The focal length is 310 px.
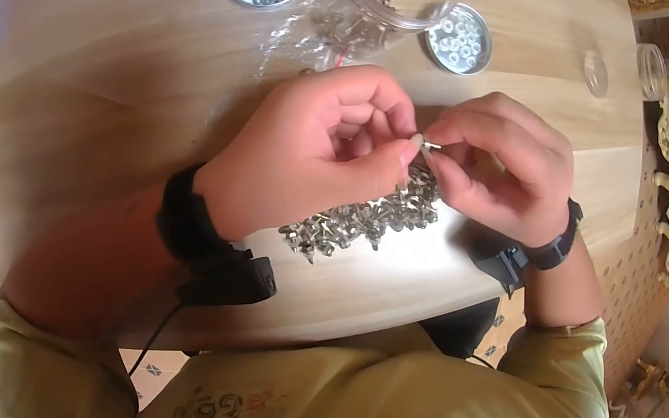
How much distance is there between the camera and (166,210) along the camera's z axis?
6.66 inches

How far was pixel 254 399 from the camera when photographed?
19.6 cm

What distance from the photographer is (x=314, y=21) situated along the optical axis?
203mm

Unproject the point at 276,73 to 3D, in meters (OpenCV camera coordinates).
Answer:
(-0.043, -0.099, 0.212)

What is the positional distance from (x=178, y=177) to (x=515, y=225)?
0.714ft

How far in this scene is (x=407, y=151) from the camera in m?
0.17

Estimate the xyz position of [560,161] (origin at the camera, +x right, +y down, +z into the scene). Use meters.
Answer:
(0.129, -0.025, 0.143)

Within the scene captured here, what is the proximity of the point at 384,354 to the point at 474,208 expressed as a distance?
0.19 meters

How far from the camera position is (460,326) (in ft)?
1.32

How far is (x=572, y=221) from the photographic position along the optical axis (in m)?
0.21

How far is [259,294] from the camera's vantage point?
7.96 inches

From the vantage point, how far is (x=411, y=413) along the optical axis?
0.19 metres

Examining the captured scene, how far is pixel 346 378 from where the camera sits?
0.24m

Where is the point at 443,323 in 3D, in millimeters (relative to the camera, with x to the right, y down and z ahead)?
(151, 162, 398)
